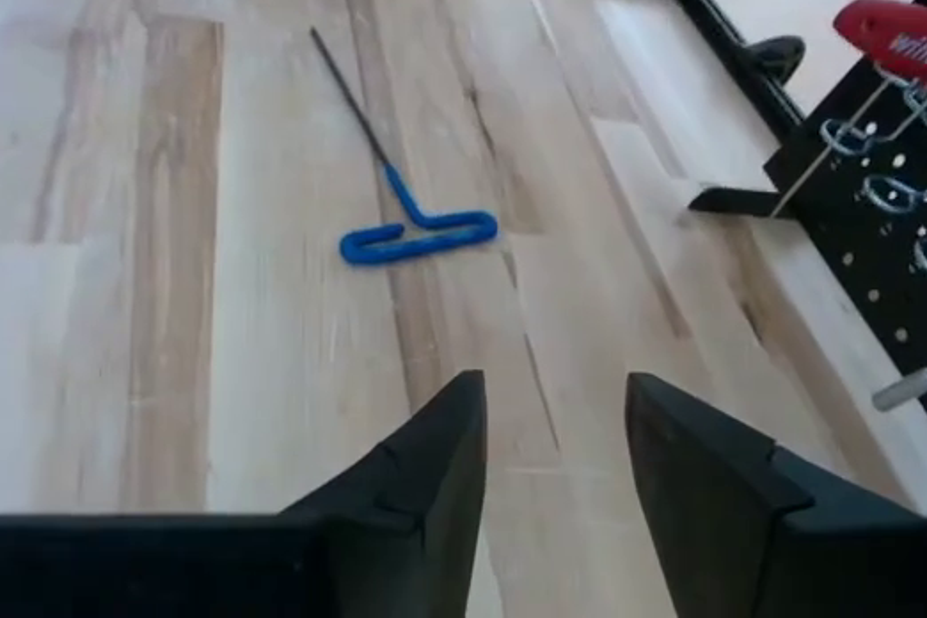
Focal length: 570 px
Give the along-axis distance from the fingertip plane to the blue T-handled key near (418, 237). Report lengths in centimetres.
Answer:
16.9
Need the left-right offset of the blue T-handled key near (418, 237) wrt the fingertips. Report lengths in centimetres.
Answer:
left by 5.3
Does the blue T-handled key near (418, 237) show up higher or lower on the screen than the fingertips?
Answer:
Higher.
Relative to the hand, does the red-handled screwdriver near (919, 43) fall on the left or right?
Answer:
right
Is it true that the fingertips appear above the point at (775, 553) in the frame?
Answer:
Yes.
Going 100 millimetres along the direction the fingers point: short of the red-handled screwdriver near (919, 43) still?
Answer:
Yes.
